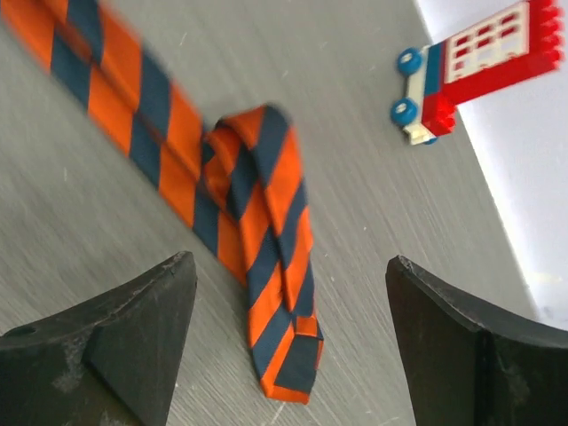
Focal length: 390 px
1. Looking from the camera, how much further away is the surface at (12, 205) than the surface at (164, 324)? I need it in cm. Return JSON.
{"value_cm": 8.0}
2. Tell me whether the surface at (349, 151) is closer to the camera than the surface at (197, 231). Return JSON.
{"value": false}
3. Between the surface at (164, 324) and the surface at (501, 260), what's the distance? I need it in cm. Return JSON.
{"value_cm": 55.3}
